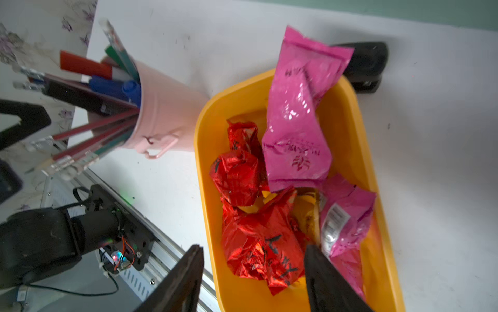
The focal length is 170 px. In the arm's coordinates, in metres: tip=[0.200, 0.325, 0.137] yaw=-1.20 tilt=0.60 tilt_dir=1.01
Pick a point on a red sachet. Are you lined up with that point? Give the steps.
Red sachet: pixel (234, 173)
Spot straight below the gripper: (271, 226)
Offset right in the picture ≈ -0.037 m
Offset up in the picture ≈ 0.036 m
Picture right, in the arm's axes = (cos(yaw), sin(yaw)) = (cos(-1.20), sin(-1.20)) = (0.362, -0.932)
Picture up, in the arm's axes = (-sin(yaw), cos(yaw)) = (0.932, 0.362)
Move = offset right * picture right + offset up * picture up = -0.037 * (0.362, -0.932) + 0.036 * (0.932, 0.362) = (0.020, 0.048) m
Target = tip + move = (0.200, 0.325) + (0.020, 0.048) = (0.220, 0.373) m
Distance to move = sqrt(0.020^2 + 0.048^2) = 0.052 m
Lined up (within 0.02 m)? 0.052 >= 0.02, so no
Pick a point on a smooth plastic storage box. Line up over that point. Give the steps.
Smooth plastic storage box: pixel (242, 295)
Spot straight below the gripper: (271, 226)
Offset right in the picture ≈ -0.041 m
Offset up in the picture ≈ -0.085 m
Picture right, in the arm's axes = (cos(yaw), sin(yaw)) = (cos(-1.20), sin(-1.20)) = (0.362, -0.932)
Picture up, in the arm's axes = (-sin(yaw), cos(yaw)) = (0.932, 0.362)
Move = offset right * picture right + offset up * picture up = -0.041 * (0.362, -0.932) + (-0.085) * (0.932, 0.362) = (-0.094, 0.007) m
Target = tip + move = (0.200, 0.325) + (-0.094, 0.007) = (0.106, 0.332) m
Distance to move = sqrt((-0.094)^2 + 0.007^2) = 0.094 m
Lined up already (within 0.02 m)? 0.094 >= 0.02, so no
